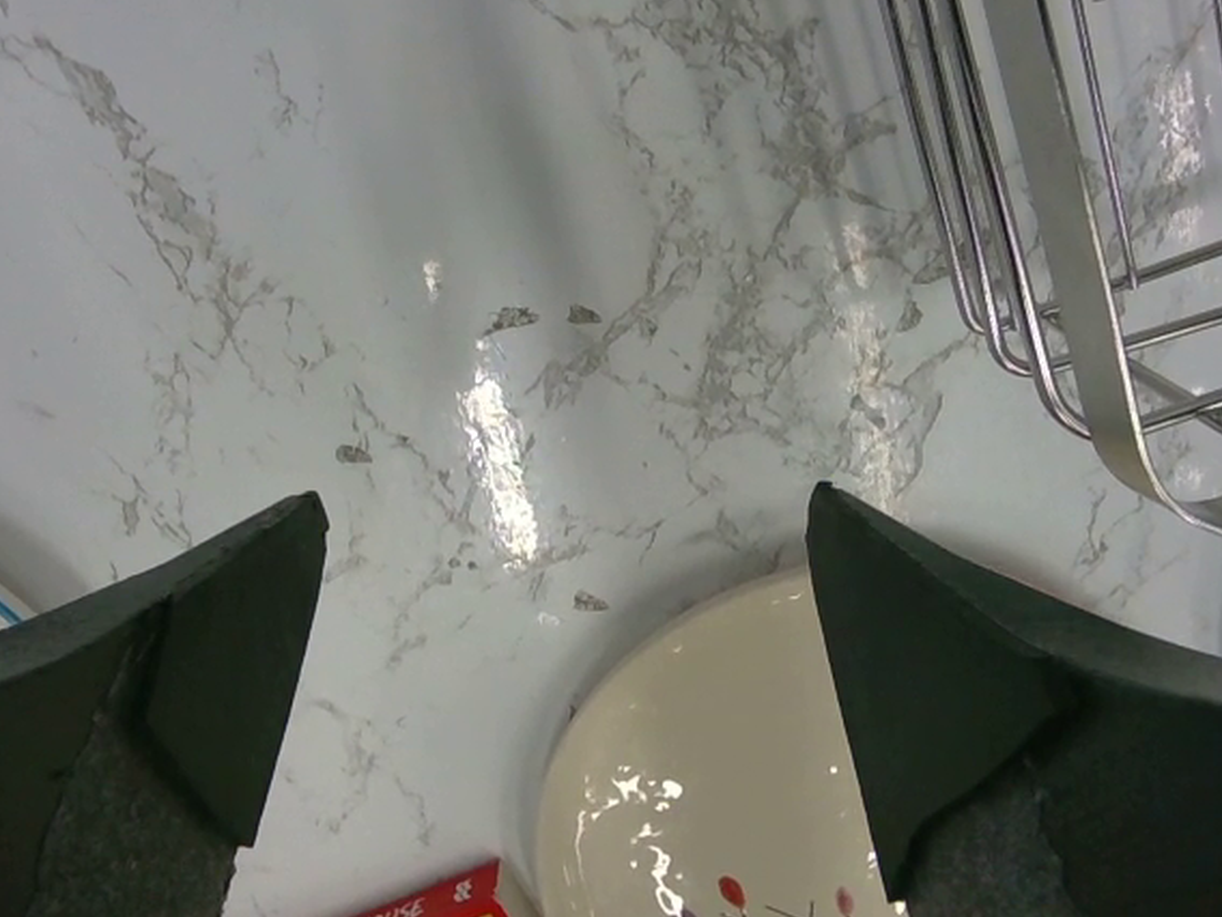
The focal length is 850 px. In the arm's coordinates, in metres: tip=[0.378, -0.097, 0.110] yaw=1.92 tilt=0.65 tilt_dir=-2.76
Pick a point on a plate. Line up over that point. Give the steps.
Plate: pixel (700, 801)
Where the gripper would land: (573, 393)
Gap right in the image: about 0.041 m
Gap up in the image: about -0.138 m
Image right, in the arm's axes = (cos(yaw), sin(yaw)) = (cos(1.92), sin(1.92)) = (-0.342, 0.940)
Image up, in the arm's axes = (-sin(yaw), cos(yaw)) = (-0.940, -0.342)
Move = gap right * image right + gap up * image up = 0.041 * (-0.342, 0.940) + (-0.138) * (-0.940, -0.342) = (0.116, 0.086) m
Goal = tip + move = (0.378, -0.097) + (0.116, 0.086) = (0.494, -0.011) m
Length of the move = sqrt(0.116^2 + 0.086^2) = 0.144 m
Lined up before moving (within 0.02 m)? 0.144 >= 0.02, so no
